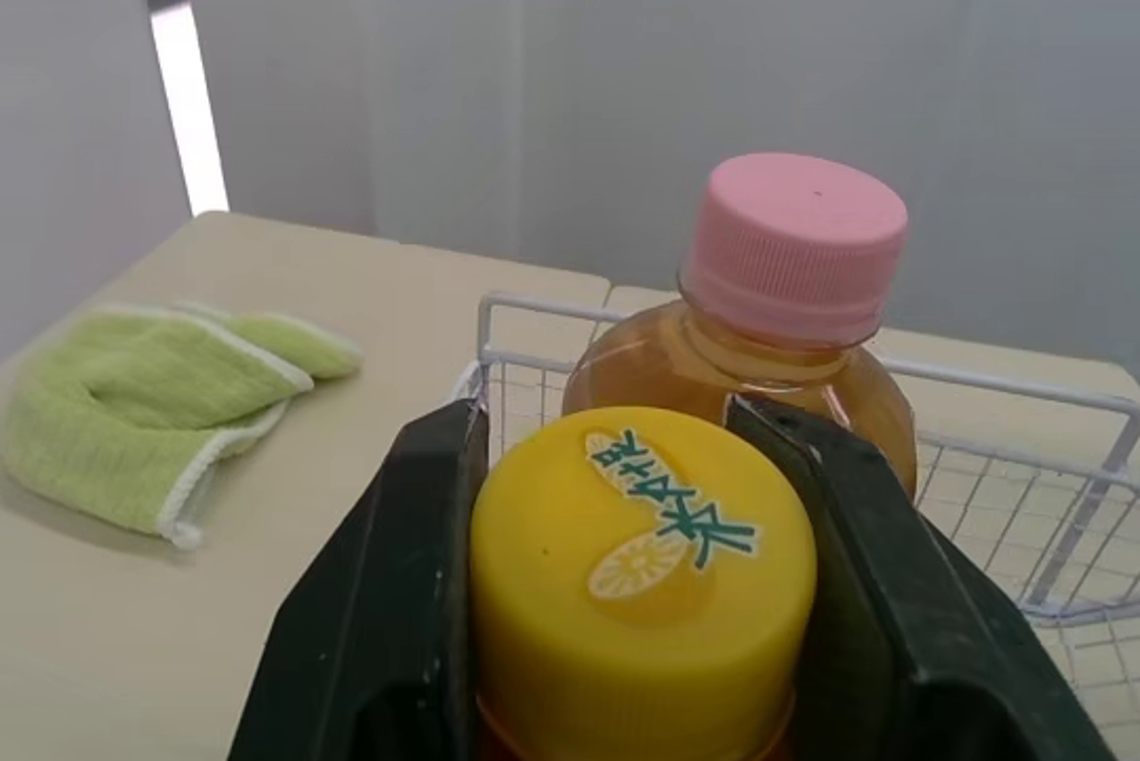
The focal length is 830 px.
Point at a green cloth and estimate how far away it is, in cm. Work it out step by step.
Position in the image: (146, 405)
Edges: (130, 529), (208, 315)
Span in pixels = √((208 - 130)² + (529 - 315)²) = 228 px
Actual span ≈ 13.4 cm
Depth = focal length · actual span / span in pixels = 830 · 13.4 / 228 = 48.8 cm
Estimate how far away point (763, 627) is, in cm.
6.3
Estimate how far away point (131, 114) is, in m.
0.811
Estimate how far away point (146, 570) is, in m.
0.423
